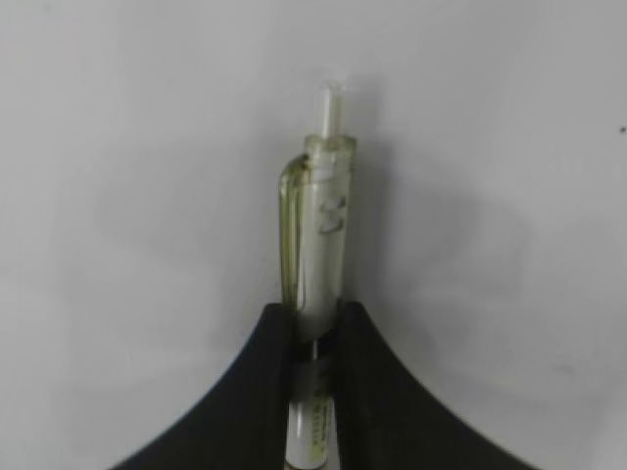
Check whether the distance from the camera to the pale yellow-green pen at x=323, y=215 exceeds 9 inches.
no
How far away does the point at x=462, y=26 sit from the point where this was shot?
about 9.6 centimeters
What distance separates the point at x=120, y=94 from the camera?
about 10.5 centimeters
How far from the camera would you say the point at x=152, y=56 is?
about 10.2 centimeters
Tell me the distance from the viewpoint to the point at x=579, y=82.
about 9.8 centimeters
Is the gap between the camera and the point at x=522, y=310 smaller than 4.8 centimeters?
no
